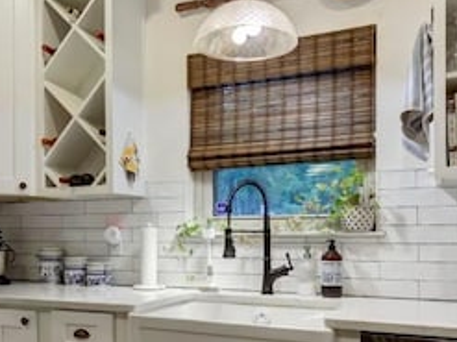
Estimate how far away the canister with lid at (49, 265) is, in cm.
300.9
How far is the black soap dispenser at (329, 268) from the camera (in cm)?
235.5
